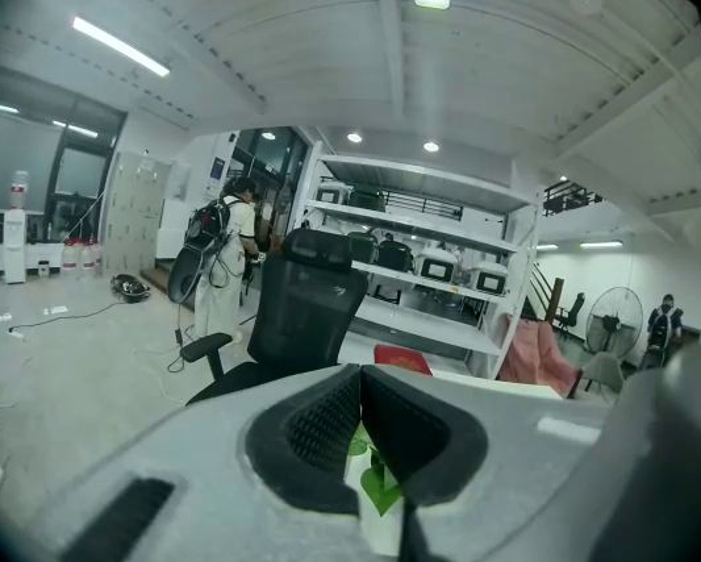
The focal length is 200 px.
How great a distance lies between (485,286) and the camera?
1376 mm

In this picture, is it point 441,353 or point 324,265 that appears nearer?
point 324,265

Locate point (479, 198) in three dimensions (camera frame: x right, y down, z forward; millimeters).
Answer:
(1180, -751, 1528)

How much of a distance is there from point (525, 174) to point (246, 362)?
2996mm

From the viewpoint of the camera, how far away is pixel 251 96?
1869mm

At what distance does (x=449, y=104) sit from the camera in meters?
1.570

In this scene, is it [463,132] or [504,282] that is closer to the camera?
[504,282]

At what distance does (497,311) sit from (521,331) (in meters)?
0.323

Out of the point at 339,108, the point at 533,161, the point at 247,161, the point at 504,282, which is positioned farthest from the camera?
the point at 247,161

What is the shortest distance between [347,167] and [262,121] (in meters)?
1.981

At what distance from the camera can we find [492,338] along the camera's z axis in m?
1.650

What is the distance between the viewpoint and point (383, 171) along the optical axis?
5.135 feet

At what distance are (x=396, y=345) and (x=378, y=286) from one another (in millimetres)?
1565

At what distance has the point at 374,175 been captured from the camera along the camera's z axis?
170.9cm

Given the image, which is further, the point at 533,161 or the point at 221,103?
the point at 221,103

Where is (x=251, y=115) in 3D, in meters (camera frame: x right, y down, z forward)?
(-1.542, -2.497, 2.300)

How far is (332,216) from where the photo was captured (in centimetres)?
206.9

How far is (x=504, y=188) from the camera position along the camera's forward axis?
4.069 feet

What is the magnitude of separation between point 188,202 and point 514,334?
5.480m

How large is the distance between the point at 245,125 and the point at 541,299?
7.239m

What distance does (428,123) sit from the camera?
1796 mm

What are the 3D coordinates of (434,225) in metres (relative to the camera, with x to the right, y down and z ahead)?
(0.632, -0.413, 1.385)

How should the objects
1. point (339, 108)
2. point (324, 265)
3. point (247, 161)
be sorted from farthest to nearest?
point (247, 161), point (339, 108), point (324, 265)
